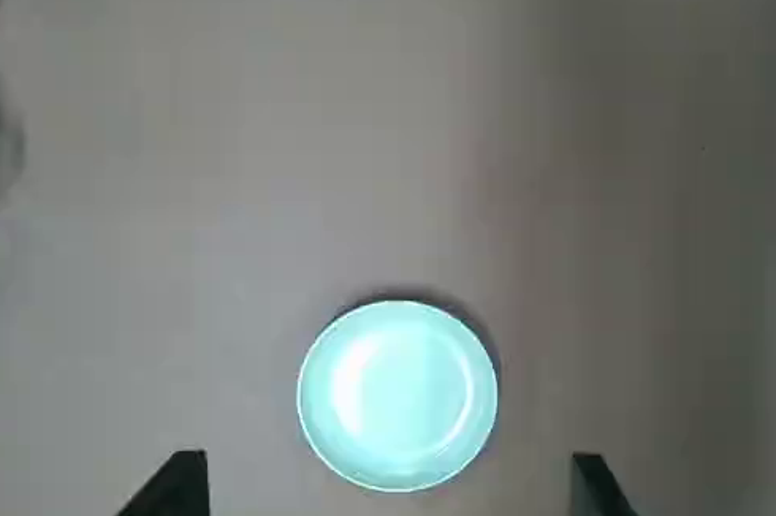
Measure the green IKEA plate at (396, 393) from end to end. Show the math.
Real size ~ 19.9 cm
Edges: (298, 396), (496, 396)
Size in pixels = 496 - 298 = 198 px
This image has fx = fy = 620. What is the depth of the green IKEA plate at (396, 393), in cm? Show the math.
Depth = focal length * real size / size in pixels = 620 * 19.9 / 198 = 62.3 cm
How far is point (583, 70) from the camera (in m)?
0.60
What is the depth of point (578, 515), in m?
0.13
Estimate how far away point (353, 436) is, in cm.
63.8
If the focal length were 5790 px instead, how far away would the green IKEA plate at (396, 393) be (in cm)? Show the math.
Depth = focal length * real size / size in pixels = 5790 * 19.9 / 198 = 581.9 cm
